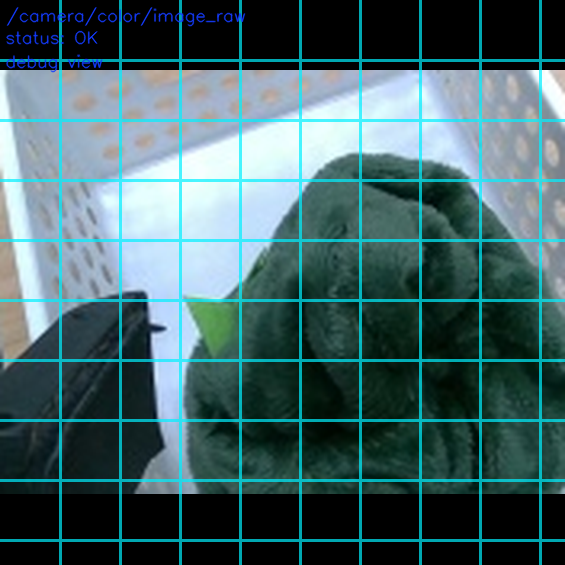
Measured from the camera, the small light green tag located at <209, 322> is 8 inches away.
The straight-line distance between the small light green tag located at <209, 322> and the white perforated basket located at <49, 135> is 5 inches.
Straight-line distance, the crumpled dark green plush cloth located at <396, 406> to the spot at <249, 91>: 7 inches.
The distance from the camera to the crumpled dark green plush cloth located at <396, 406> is 7 inches.
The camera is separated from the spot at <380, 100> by 12 inches.
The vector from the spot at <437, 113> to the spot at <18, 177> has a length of 7 inches.
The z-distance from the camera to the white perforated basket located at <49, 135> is 11 inches.
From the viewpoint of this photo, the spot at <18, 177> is 9 inches away.
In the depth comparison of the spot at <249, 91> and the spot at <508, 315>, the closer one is the spot at <508, 315>.
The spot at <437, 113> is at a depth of 12 inches.
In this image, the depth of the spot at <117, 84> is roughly 11 inches.
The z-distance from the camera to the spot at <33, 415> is 3 inches.
